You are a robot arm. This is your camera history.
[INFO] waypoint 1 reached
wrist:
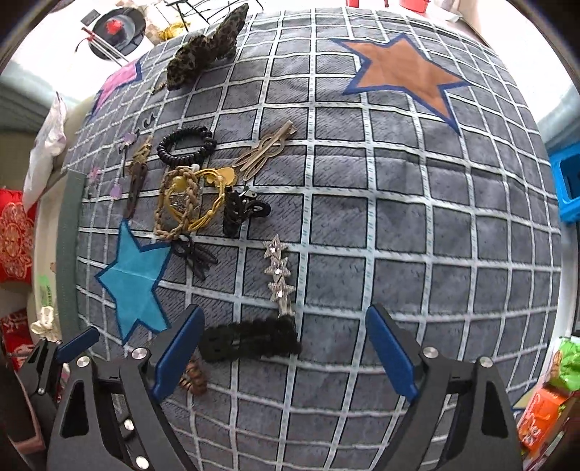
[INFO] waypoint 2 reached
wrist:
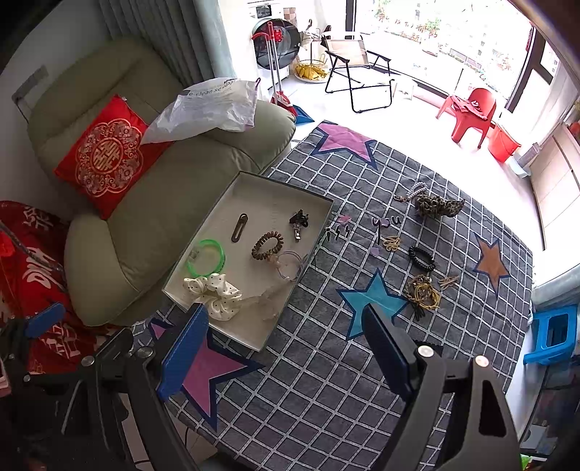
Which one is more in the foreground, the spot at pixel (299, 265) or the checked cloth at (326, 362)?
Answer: the checked cloth at (326, 362)
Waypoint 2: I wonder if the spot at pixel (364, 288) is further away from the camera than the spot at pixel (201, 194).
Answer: no
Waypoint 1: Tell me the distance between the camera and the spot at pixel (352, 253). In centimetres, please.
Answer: 14 cm
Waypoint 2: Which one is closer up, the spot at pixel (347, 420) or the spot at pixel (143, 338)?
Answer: the spot at pixel (347, 420)
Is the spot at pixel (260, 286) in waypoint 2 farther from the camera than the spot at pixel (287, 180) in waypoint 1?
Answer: yes
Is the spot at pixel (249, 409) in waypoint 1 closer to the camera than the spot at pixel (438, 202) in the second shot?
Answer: yes
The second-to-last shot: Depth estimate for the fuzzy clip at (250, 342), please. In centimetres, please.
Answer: 14 cm
